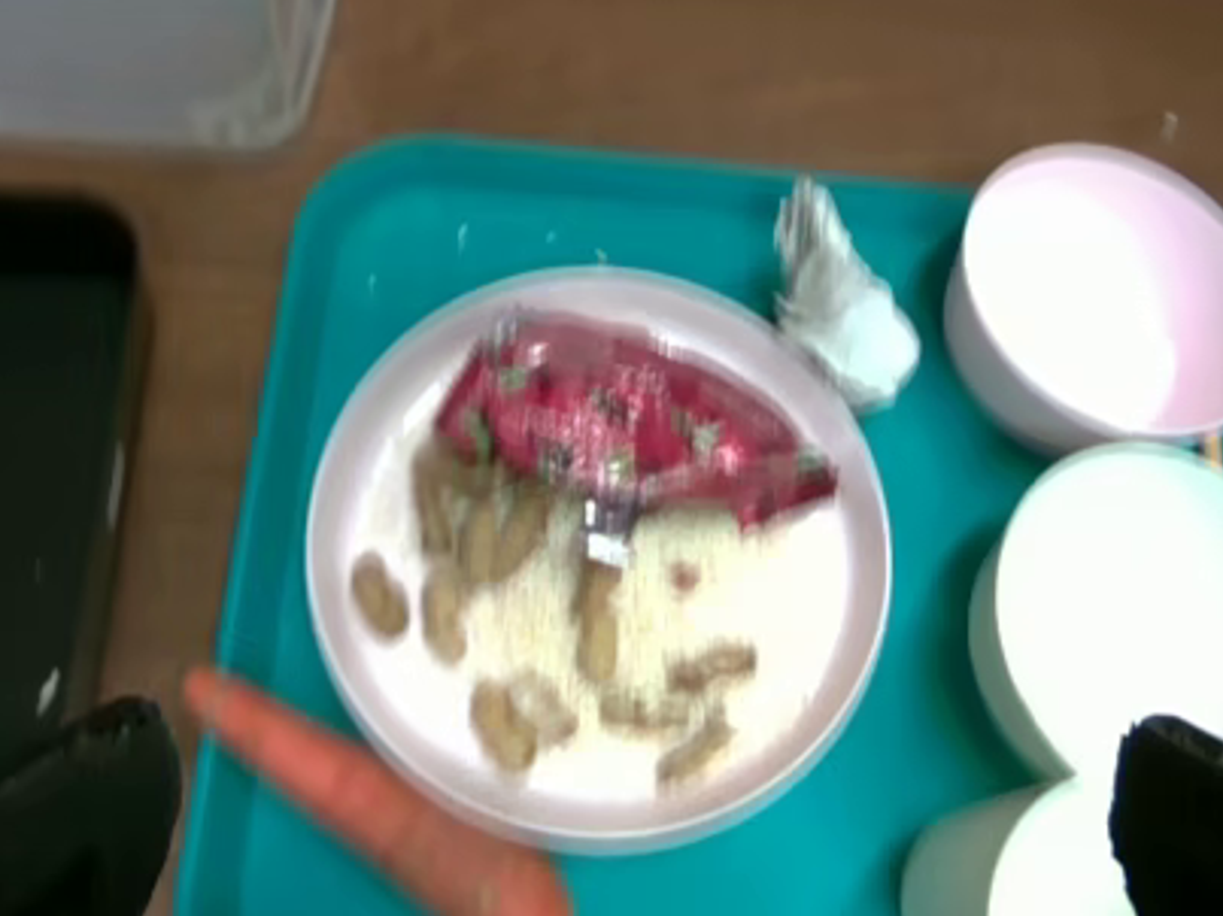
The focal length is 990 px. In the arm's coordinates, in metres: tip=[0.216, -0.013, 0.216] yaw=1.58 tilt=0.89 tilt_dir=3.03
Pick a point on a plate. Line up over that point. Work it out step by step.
Plate: pixel (581, 808)
Spot straight below the gripper: (531, 812)
Offset right in the picture ≈ 0.015 m
Offset up in the picture ≈ 0.001 m
Picture right, in the arm's axes = (cos(yaw), sin(yaw)) = (cos(1.58), sin(1.58)) = (-0.009, 1.000)
Picture up, in the arm's axes = (-sin(yaw), cos(yaw)) = (-1.000, -0.009)
Move = offset right × picture right + offset up × picture up = 0.015 × (-0.009, 1.000) + 0.001 × (-1.000, -0.009) = (-0.001, 0.015) m
Goal = tip + move = (0.216, -0.013) + (-0.001, 0.015) = (0.215, 0.002) m
Length of the move = √((-0.001)² + 0.015²) = 0.015 m
Lined up before moving (within 0.02 m)? 0.015 < 0.02, so yes
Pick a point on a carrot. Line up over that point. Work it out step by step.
Carrot: pixel (487, 884)
Spot straight below the gripper: (531, 812)
Offset right in the picture ≈ -0.011 m
Offset up in the picture ≈ -0.019 m
Picture right, in the arm's axes = (cos(yaw), sin(yaw)) = (cos(1.58), sin(1.58)) = (-0.009, 1.000)
Picture up, in the arm's axes = (-sin(yaw), cos(yaw)) = (-1.000, -0.009)
Move = offset right × picture right + offset up × picture up = -0.011 × (-0.009, 1.000) + (-0.019) × (-1.000, -0.009) = (0.019, -0.011) m
Goal = tip + move = (0.216, -0.013) + (0.019, -0.011) = (0.235, -0.024) m
Length of the move = √(0.019² + (-0.011)²) = 0.022 m
Lined up before moving (within 0.02 m)? 0.022 ≥ 0.02, so no
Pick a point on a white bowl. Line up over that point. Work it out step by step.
White bowl: pixel (1154, 608)
Spot straight below the gripper: (531, 812)
Offset right in the picture ≈ 0.218 m
Offset up in the picture ≈ 0.070 m
Picture right, in the arm's axes = (cos(yaw), sin(yaw)) = (cos(1.58), sin(1.58)) = (-0.009, 1.000)
Picture up, in the arm's axes = (-sin(yaw), cos(yaw)) = (-1.000, -0.009)
Move = offset right × picture right + offset up × picture up = 0.218 × (-0.009, 1.000) + 0.070 × (-1.000, -0.009) = (-0.072, 0.217) m
Goal = tip + move = (0.216, -0.013) + (-0.072, 0.217) = (0.144, 0.204) m
Length of the move = √((-0.072)² + 0.217²) = 0.229 m
Lined up before moving (within 0.02 m)? 0.229 ≥ 0.02, so no
